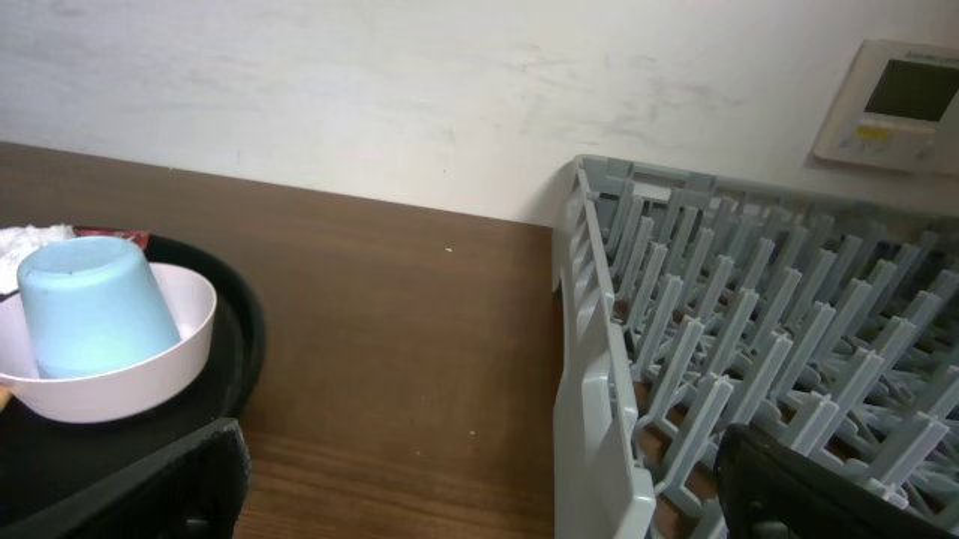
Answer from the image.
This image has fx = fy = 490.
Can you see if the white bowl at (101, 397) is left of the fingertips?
Yes
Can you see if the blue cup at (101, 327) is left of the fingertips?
Yes
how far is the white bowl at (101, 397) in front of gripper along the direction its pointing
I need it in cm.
13.8 cm
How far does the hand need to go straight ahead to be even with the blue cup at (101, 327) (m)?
0.152 m
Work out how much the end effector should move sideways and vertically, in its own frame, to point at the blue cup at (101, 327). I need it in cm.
20.5 cm to the left; 6.7 cm down
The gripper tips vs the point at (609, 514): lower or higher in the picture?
Higher
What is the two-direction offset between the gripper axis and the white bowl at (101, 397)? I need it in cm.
20.7 cm to the left; 10.4 cm down
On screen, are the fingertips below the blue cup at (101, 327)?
Yes
